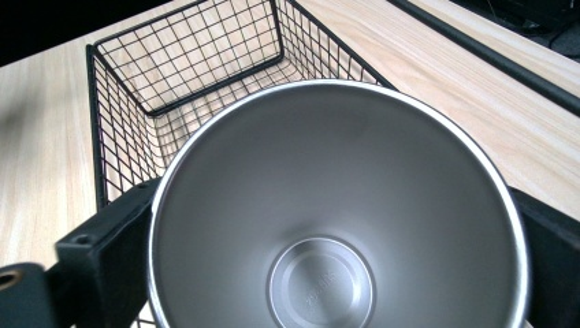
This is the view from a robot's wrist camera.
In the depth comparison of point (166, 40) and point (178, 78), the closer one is point (178, 78).
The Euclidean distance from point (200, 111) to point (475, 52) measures 23 centimeters.
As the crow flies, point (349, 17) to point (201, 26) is 18 centimeters.
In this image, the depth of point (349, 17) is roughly 33 centimeters.
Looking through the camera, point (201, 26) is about 36 centimeters away.
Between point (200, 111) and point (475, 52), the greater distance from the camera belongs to point (200, 111).
